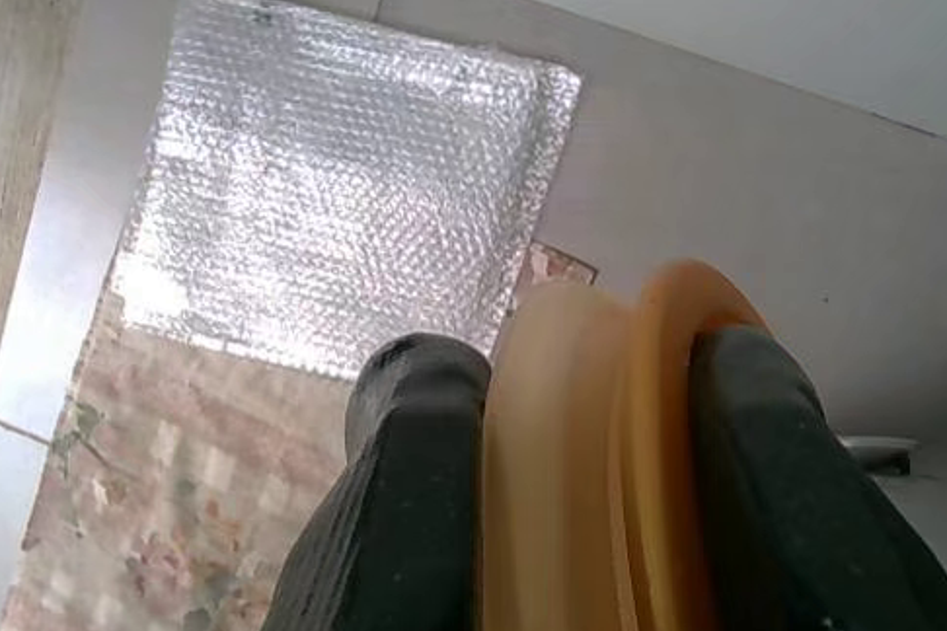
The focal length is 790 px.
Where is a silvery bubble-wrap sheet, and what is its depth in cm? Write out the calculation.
Pixel: (349, 180)
Opposite edges: (148, 151), (529, 240)
Apparent span = √((529 - 148)² + (240 - 151)²) = 391 px
True span ≈ 32.8 cm
Distance = focal length × true span / apparent span = 790 × 32.8 / 391 = 66.3 cm
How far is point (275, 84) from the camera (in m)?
0.63
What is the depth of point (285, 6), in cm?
62.0
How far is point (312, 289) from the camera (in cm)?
64.8
